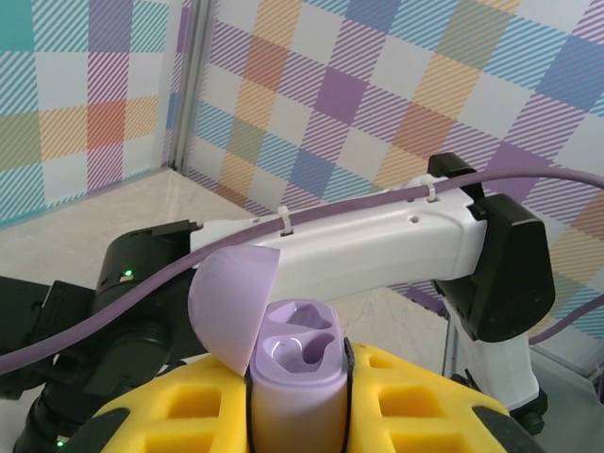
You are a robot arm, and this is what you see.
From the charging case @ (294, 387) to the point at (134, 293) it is 15 centimeters.
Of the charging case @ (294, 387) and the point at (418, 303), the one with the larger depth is the point at (418, 303).
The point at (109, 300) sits 20 centimeters from the camera.
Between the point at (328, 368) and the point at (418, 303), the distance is 82 centimeters.
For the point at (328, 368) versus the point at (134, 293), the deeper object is the point at (134, 293).
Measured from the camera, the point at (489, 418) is 6 centimeters away.
